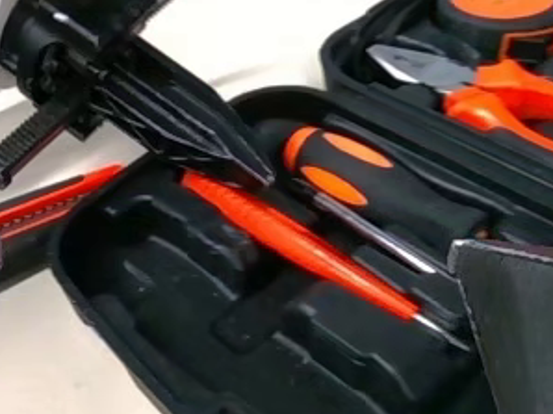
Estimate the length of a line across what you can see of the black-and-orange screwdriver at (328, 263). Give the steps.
Actual size ≈ 11.8 cm
Endpoints: (184, 174), (466, 350)
Size in the image = √((466 − 184)² + (350 − 174)²) = 332 px
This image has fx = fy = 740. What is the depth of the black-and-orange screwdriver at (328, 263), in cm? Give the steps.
Depth = focal length × actual size / size in the image = 740 × 11.8 / 332 = 26.3 cm
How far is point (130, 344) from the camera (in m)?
0.235
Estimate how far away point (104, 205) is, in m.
0.270
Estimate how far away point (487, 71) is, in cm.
29.4
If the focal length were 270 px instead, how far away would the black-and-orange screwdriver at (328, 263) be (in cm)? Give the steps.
Depth = focal length × actual size / size in the image = 270 × 11.8 / 332 = 9.6 cm
